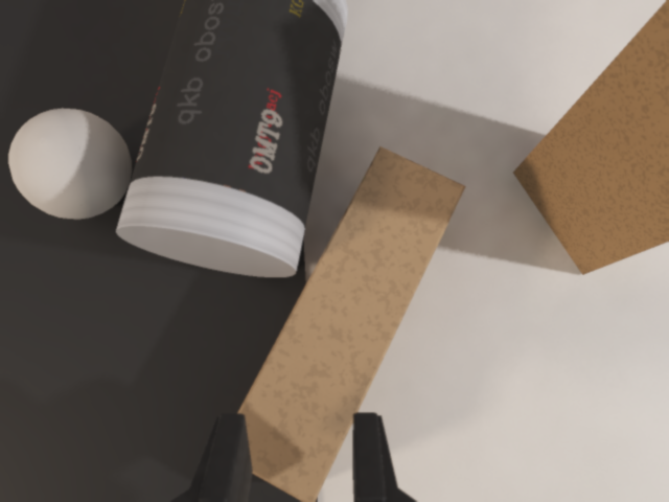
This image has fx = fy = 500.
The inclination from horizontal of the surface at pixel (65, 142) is 22 degrees.
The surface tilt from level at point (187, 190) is 2 degrees.
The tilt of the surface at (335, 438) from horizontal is 1 degree.
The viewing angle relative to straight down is 14 degrees.
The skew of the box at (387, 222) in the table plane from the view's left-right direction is 63 degrees.
